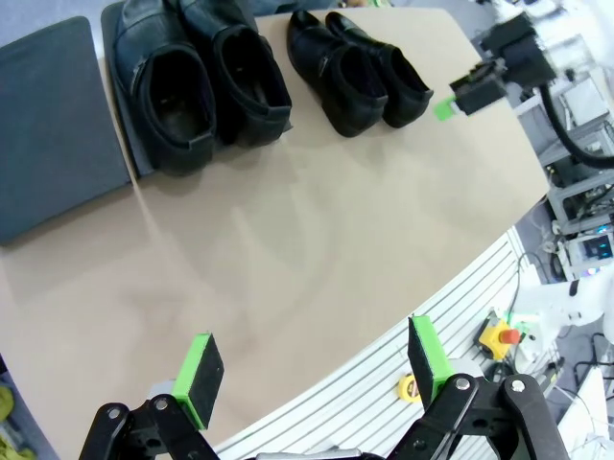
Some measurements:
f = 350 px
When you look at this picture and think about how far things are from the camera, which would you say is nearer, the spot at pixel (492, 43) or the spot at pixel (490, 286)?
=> The spot at pixel (492, 43)
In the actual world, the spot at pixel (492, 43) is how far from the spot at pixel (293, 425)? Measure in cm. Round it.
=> 67 cm
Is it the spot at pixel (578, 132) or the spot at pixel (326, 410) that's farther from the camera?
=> The spot at pixel (578, 132)
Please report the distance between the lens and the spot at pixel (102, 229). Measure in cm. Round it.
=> 40 cm
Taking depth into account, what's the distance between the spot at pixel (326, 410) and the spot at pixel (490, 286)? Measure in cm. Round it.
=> 52 cm
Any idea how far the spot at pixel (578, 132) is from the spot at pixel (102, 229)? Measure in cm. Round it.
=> 309 cm
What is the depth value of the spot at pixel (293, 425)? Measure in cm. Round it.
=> 57 cm
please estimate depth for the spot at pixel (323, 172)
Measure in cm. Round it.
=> 54 cm
